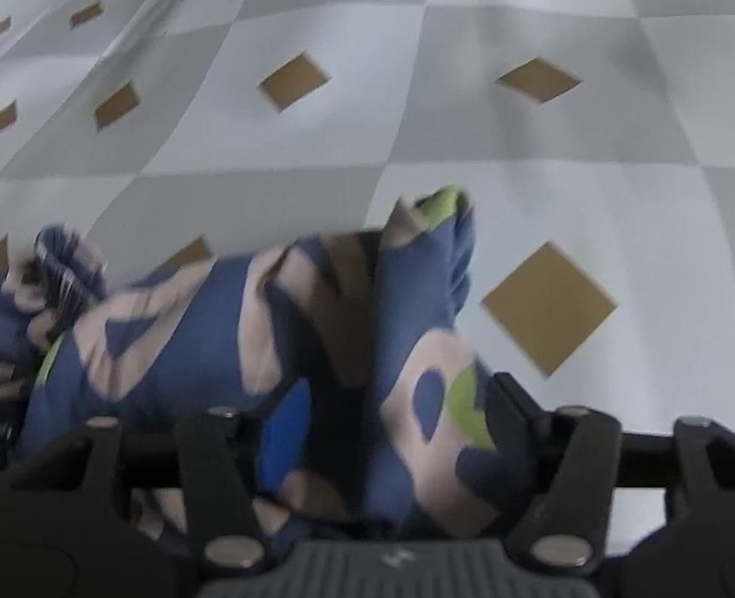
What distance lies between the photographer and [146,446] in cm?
8.8

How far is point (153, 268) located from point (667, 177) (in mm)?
272

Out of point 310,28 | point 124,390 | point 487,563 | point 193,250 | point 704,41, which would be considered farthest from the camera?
point 310,28

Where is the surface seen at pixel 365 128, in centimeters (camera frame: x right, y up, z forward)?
(-0.2, 10.5, 33.3)

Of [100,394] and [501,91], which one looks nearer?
[100,394]

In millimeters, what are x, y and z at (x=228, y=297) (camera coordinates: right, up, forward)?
(-54, 0, 211)

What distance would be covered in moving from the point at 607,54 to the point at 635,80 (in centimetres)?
3.8

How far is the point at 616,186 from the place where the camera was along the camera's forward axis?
9.91 inches

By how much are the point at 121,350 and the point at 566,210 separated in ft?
0.668

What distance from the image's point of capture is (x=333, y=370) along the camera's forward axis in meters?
0.199

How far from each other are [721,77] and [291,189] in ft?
0.954

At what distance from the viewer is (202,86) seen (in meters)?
0.400

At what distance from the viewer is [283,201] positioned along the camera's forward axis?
0.294 m

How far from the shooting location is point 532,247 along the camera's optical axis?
0.237m

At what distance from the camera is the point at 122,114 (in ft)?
1.343

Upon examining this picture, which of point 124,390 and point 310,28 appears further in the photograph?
point 310,28

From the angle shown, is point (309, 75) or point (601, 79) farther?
point (309, 75)

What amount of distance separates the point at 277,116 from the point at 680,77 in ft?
0.903

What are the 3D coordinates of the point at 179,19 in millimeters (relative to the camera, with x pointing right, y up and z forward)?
(-188, 268, 470)

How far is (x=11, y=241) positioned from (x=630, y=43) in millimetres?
461

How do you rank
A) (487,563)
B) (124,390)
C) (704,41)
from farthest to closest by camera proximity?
(704,41), (124,390), (487,563)

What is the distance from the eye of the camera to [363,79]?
1.187ft

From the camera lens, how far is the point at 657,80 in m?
0.309
